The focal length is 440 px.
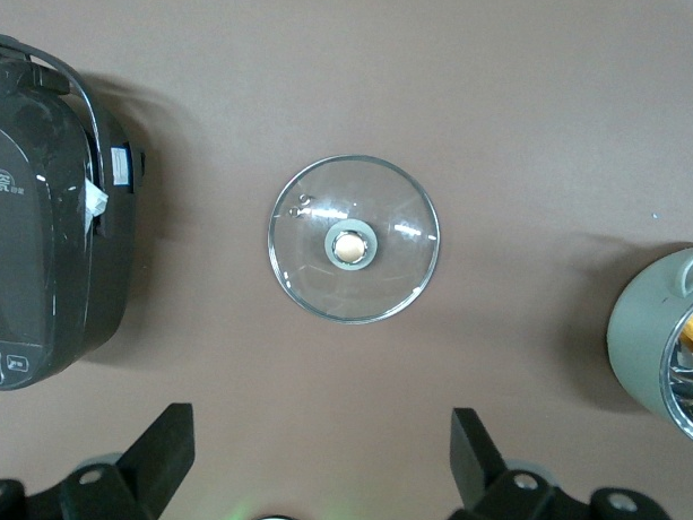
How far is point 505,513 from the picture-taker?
0.091 metres

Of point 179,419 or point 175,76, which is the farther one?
point 175,76

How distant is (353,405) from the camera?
0.669m

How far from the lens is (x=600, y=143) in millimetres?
584

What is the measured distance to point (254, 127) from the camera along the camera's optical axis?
60.0cm

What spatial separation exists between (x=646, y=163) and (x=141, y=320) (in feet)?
2.466

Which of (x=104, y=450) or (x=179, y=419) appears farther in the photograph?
(x=104, y=450)

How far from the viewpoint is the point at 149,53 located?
23.13 inches

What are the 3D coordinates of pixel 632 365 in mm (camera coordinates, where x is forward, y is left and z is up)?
(550, -366, -135)

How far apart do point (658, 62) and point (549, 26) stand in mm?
149

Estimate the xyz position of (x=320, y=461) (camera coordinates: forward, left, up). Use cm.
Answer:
(68.9, 4.1, -32.0)

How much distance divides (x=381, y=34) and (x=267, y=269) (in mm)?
353

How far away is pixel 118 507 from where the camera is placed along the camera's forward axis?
8.9 cm

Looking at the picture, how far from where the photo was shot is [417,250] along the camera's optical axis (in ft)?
2.036

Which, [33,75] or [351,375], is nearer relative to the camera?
[33,75]

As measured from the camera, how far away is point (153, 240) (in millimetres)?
635

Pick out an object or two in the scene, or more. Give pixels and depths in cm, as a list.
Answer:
- lid (355,240): 58.0 cm

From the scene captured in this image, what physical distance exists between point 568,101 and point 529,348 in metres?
0.348
